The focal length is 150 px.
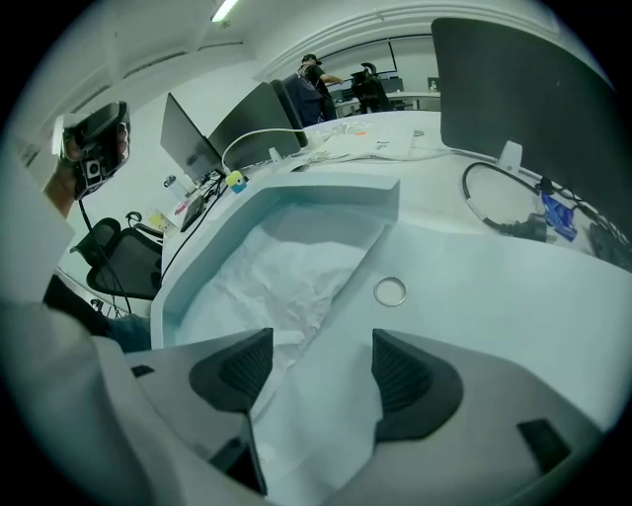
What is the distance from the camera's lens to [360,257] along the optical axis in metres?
0.151

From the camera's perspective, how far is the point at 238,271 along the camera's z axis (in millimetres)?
206

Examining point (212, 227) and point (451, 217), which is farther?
point (212, 227)

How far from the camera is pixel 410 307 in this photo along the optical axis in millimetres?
113

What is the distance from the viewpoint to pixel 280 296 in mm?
159

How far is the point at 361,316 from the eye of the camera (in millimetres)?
124

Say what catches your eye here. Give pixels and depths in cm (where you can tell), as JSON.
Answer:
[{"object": "desk", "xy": [494, 296]}, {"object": "small ring", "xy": [390, 291]}, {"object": "shallow white tray", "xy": [331, 193], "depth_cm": 16.9}]

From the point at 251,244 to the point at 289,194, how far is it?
9.9 cm

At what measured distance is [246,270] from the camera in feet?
0.661

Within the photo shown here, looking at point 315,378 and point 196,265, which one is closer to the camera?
point 315,378

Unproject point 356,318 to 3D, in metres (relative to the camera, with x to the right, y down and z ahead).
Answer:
(0.033, 0.055, 0.124)

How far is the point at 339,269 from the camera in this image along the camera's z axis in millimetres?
153

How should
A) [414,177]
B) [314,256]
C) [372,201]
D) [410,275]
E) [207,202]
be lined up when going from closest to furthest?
[410,275]
[372,201]
[314,256]
[414,177]
[207,202]

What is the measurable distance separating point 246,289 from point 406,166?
0.330m

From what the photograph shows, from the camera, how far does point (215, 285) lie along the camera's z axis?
0.674 ft

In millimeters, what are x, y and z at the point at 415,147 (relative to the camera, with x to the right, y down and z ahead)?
(216, -245, 259)

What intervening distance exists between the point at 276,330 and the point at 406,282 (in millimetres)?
134

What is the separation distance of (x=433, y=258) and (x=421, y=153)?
0.260 meters
